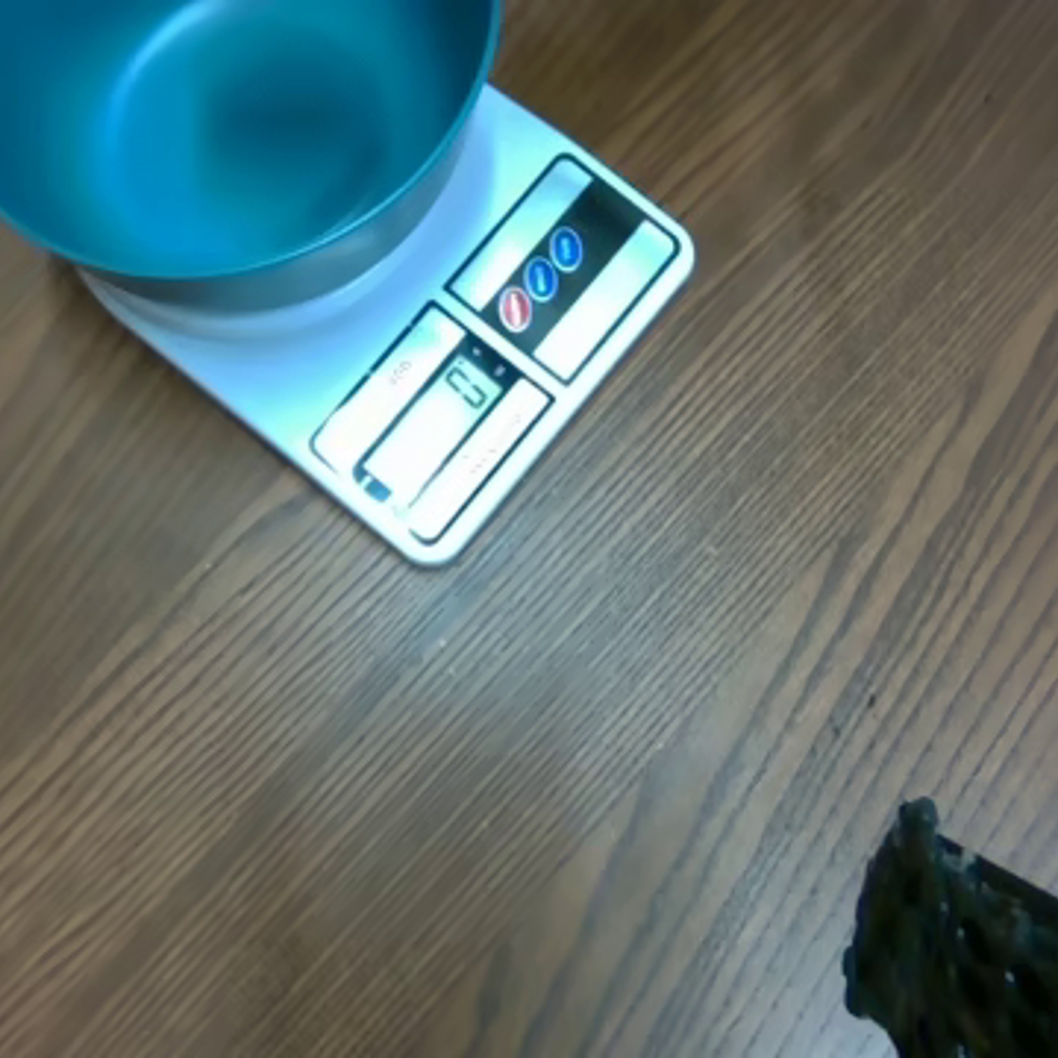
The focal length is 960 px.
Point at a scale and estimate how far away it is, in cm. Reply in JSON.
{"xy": [412, 380], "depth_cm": 32.7}
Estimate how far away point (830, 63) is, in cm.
36.3
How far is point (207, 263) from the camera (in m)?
0.32
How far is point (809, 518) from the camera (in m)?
0.33
